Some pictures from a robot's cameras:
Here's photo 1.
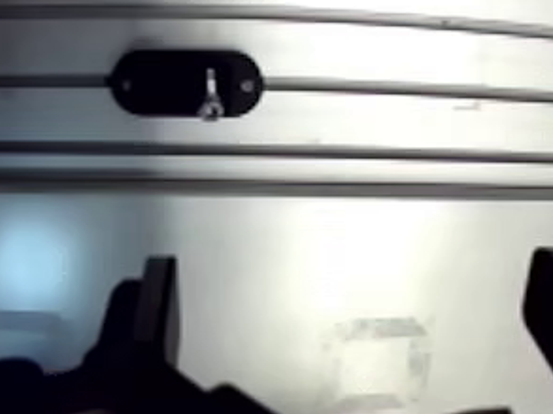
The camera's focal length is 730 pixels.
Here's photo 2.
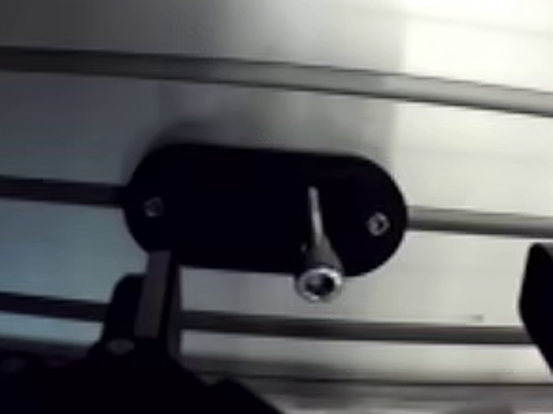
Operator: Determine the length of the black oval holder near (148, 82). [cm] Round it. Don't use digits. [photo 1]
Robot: Eleven centimetres
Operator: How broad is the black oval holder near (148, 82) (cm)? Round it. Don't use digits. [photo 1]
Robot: Five centimetres
